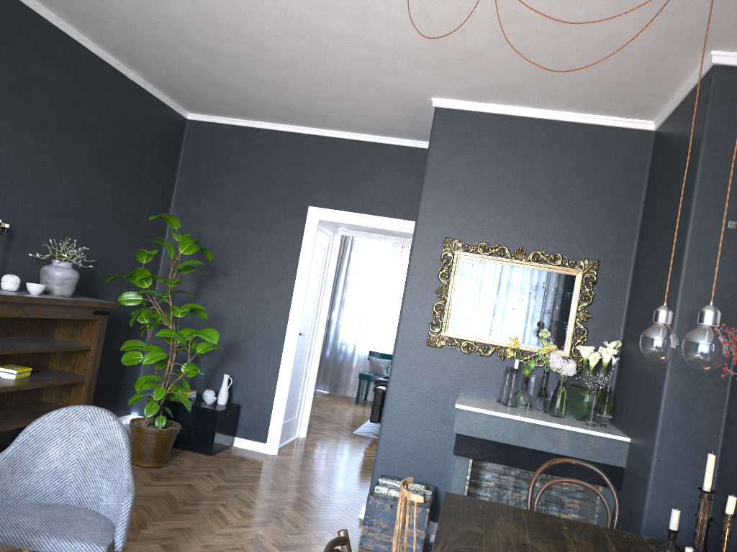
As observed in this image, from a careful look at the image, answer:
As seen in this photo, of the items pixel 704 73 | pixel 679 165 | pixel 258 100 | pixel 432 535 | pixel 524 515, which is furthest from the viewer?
pixel 258 100

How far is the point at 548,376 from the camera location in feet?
14.1

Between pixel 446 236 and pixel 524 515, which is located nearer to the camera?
pixel 524 515

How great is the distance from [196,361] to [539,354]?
10.6 ft

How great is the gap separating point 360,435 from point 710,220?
496 cm

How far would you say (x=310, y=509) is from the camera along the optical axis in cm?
443

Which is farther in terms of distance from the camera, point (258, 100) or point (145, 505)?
point (258, 100)

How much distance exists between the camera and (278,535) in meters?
3.85

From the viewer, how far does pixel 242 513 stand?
4.12 meters

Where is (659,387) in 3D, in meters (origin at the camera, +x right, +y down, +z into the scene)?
(1.46, 0.51, 3.21)

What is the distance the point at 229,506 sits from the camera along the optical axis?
421 centimetres

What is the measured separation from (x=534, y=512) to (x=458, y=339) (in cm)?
185

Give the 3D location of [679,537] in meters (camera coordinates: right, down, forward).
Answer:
(1.51, 1.22, 3.09)

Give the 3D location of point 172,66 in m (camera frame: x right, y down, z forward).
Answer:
(-1.49, -1.67, 4.84)

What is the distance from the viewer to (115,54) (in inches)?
188

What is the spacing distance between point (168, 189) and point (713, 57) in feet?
15.1

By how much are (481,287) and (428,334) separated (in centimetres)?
49

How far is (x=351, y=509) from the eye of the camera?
457 centimetres

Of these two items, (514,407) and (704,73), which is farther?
(514,407)

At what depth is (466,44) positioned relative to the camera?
11.8ft

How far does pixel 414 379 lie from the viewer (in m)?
4.46

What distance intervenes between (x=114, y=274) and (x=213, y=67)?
1.78m

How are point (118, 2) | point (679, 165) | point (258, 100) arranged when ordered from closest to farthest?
point (679, 165) → point (118, 2) → point (258, 100)
